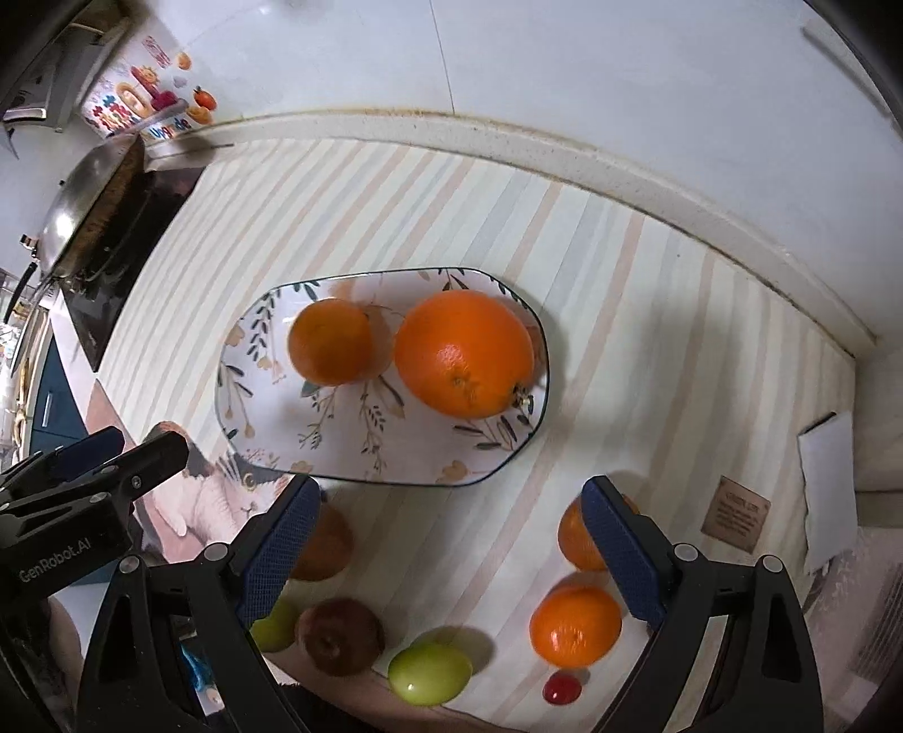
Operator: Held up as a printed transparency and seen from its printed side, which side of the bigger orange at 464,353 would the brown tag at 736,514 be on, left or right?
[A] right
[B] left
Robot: A
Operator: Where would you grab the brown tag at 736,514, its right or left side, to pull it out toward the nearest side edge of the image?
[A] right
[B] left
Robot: A
